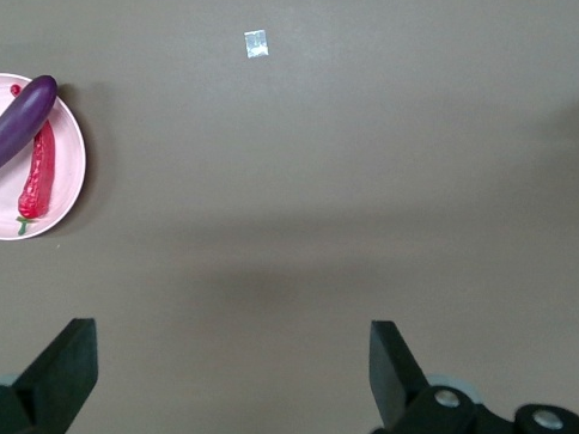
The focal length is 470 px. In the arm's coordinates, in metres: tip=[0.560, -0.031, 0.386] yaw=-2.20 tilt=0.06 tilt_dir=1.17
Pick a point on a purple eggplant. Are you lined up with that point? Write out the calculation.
Purple eggplant: at (25, 116)
Going straight down, the gripper lands at: (276, 172)
Error right in the picture: about -0.273 m
Error up in the picture: about 0.072 m
Picture right, in the arm's axes = (cos(yaw), sin(yaw)) = (cos(-2.20), sin(-2.20)) = (-0.589, -0.808)
Picture up, in the arm's axes = (-sin(yaw), cos(yaw)) = (0.808, -0.589)
Move = error right * picture right + error up * picture up = -0.273 * (-0.589, -0.808) + 0.072 * (0.808, -0.589) = (0.219, 0.178) m
New position = tip + move = (0.560, -0.031) + (0.219, 0.178) = (0.779, 0.147) m
Length of the move = sqrt(0.219^2 + 0.178^2) = 0.282 m
Lined up (within 0.02 m)? 0.282 >= 0.02, so no
